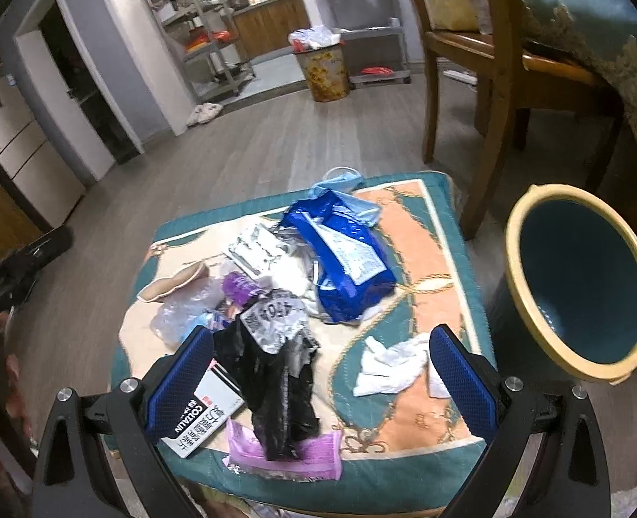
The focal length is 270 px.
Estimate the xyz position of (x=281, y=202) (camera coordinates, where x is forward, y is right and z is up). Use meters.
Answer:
(0.403, -0.058, 0.087)

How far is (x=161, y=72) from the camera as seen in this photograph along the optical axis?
128.5cm

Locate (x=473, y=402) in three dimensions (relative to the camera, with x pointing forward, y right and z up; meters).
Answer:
(0.068, 0.051, -0.048)

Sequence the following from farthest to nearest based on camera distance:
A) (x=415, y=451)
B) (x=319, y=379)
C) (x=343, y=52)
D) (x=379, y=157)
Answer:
(x=343, y=52) → (x=379, y=157) → (x=319, y=379) → (x=415, y=451)

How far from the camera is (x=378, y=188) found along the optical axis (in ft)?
1.190

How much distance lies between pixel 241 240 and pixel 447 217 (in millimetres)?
279

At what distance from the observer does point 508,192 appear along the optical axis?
58.3cm

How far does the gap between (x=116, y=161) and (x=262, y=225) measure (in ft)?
8.880

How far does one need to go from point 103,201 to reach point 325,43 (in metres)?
1.742

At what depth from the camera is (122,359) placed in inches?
12.10

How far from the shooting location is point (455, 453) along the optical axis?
162 millimetres

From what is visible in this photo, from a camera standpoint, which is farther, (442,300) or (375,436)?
(442,300)

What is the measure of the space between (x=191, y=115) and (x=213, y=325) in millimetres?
1927

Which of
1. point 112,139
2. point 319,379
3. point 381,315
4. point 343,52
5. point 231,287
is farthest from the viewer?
point 112,139

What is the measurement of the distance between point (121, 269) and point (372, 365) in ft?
3.408

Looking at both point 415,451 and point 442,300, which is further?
point 442,300

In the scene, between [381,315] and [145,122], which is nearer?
[381,315]

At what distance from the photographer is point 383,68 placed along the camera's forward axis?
1125 mm

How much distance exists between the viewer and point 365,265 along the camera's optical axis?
248 mm

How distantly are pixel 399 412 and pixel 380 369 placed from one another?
46mm

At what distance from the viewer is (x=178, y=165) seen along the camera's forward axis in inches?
48.32

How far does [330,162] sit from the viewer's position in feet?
2.747

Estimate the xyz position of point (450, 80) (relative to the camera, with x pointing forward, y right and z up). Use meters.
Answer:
(1.077, 0.710, 0.965)
